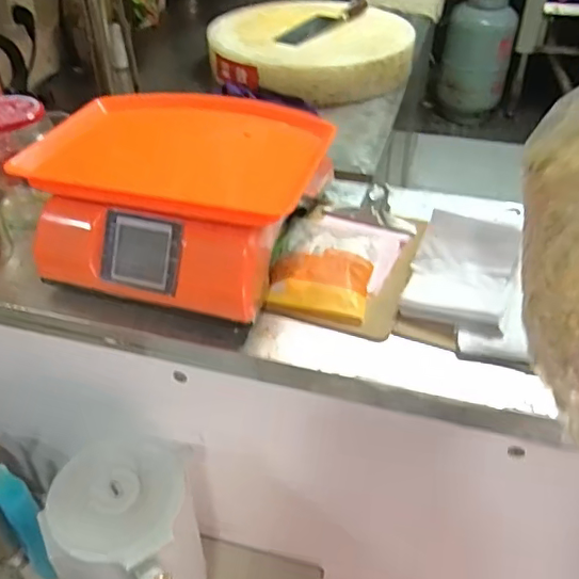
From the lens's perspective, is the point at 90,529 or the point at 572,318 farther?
the point at 90,529

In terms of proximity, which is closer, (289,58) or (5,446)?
(5,446)

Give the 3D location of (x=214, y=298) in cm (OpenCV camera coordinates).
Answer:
(-6.7, 0.8, 54.2)

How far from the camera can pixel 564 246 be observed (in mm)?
338

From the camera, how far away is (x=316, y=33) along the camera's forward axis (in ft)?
4.324

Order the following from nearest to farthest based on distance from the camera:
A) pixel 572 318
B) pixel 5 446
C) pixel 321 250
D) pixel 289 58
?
pixel 572 318 → pixel 321 250 → pixel 5 446 → pixel 289 58

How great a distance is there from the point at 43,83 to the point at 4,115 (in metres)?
0.752

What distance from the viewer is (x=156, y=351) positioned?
1.917ft

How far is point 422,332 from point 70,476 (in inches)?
14.07

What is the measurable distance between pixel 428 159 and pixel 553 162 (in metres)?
2.128

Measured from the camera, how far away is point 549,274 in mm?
341

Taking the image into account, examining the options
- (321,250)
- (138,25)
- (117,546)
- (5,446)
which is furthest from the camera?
(138,25)

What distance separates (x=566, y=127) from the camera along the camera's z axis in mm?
373

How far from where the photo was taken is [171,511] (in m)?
0.542

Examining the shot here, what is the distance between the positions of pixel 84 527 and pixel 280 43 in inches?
41.04

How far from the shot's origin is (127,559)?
50.6 cm

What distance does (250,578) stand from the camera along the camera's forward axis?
735 millimetres

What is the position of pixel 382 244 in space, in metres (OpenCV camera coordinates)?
(0.100, -0.048, 0.651)

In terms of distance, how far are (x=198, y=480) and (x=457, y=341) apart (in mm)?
324

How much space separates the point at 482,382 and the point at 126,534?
33.4 centimetres

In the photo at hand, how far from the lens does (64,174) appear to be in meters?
0.565

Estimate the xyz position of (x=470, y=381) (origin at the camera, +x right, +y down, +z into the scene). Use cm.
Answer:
(15.5, 7.8, 51.8)

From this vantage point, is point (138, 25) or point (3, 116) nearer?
point (3, 116)
